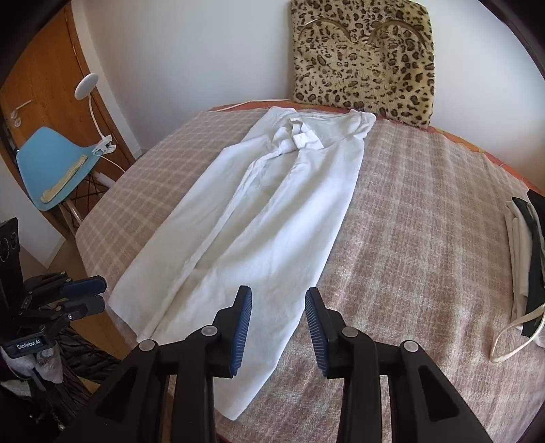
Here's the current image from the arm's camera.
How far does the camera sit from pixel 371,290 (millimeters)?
180 millimeters
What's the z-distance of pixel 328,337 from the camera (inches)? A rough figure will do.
3 inches
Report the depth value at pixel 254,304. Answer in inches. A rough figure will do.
7 inches
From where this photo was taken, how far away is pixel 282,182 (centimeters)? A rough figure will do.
27 centimeters
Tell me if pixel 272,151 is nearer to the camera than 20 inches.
yes
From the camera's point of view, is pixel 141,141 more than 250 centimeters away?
no
